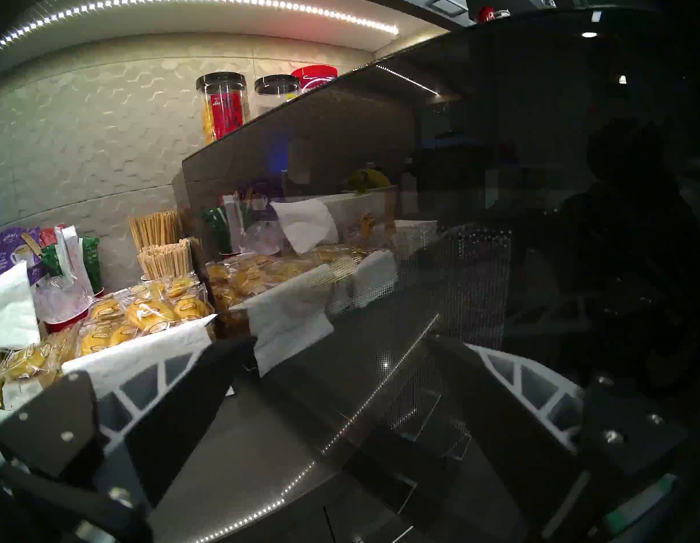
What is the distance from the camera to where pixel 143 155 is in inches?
21.74

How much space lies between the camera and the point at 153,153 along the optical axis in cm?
56.4

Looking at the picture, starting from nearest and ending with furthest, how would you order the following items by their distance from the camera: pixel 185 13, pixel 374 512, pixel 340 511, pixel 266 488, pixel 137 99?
pixel 266 488
pixel 340 511
pixel 374 512
pixel 185 13
pixel 137 99

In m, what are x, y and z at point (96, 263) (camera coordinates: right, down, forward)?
(-0.537, -0.015, 0.508)

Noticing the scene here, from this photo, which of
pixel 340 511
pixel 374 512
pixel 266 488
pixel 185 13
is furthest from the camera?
pixel 185 13

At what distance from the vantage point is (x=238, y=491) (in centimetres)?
23.0

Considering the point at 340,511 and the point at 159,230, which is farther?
the point at 159,230

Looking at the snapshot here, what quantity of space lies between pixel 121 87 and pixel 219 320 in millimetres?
590

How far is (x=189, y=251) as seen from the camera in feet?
1.601

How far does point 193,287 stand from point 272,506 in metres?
0.326

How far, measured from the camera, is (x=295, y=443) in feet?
0.928

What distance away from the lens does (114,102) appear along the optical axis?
1.596 feet

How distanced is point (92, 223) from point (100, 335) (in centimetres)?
36.1

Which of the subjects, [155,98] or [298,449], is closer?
[298,449]

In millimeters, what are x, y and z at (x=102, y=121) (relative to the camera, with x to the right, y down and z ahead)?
(-536, -326, 483)

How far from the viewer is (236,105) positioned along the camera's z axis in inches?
18.82

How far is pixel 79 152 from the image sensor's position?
1.540 feet

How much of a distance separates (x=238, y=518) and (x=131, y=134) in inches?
28.50

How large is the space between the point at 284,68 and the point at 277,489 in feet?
2.920

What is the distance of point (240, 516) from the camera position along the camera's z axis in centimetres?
20.6

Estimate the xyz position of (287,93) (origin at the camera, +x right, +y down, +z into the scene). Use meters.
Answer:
(-0.128, -0.370, 0.543)

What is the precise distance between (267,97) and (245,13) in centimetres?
22.3

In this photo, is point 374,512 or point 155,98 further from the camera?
point 155,98
